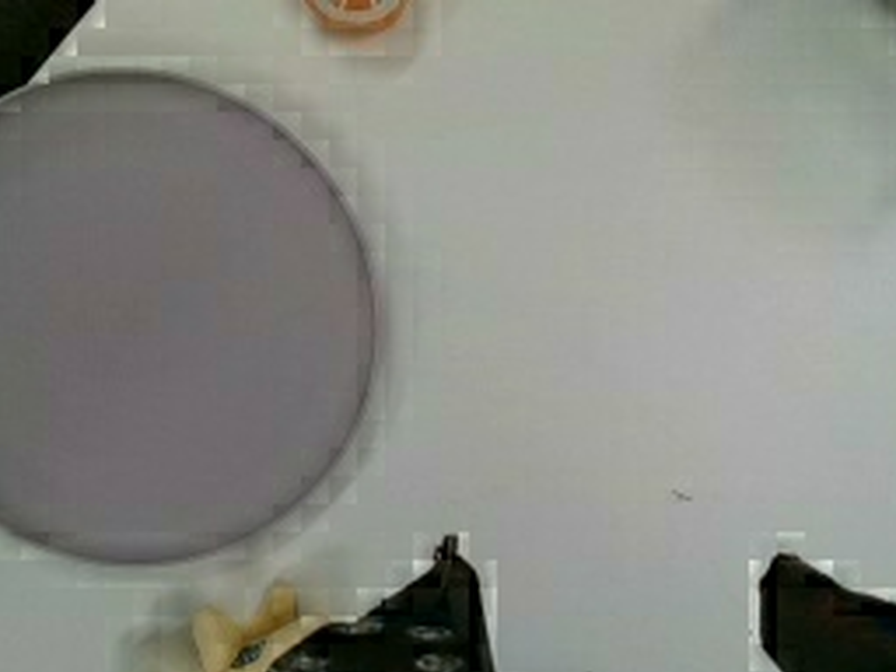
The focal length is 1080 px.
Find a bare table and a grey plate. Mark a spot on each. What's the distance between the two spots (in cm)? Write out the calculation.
Bare table: pixel (638, 351), depth ≈ 51.9 cm
Grey plate: pixel (131, 316), depth ≈ 50.3 cm
Difference in the image plane ≈ 24.0 cm
Depth difference = 51.9 − 50.3 = 1.6 cm
Distance = √(difference in the image plane² + depth difference²) = √(24.0² + 1.6²) = 24.1 cm
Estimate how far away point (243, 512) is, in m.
0.504
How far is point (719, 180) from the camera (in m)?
0.523
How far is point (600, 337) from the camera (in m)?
0.518
